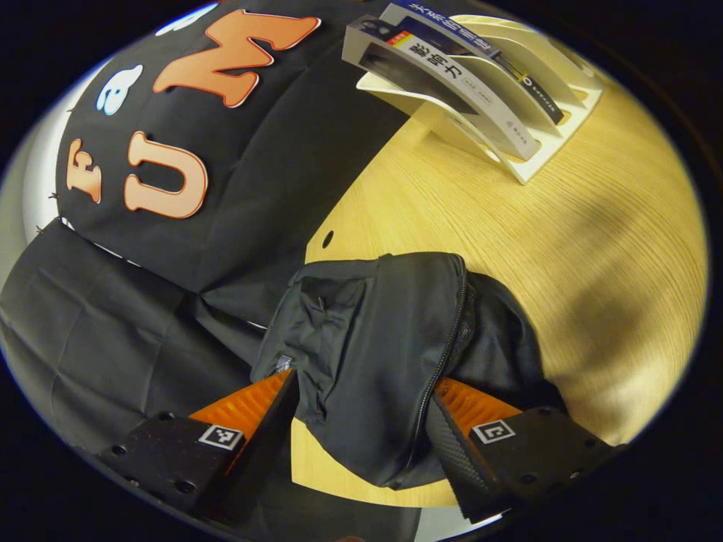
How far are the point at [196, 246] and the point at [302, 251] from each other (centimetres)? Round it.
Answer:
Best guess: 41 centimetres.
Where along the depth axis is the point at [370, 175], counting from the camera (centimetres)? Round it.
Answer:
59 centimetres, roughly.
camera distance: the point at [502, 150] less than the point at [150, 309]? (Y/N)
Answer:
Y
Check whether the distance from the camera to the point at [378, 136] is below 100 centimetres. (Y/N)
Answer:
Y
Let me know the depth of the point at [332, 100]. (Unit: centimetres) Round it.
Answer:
Approximately 45 centimetres.
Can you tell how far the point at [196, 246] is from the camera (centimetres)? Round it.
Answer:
Somewhere near 74 centimetres.
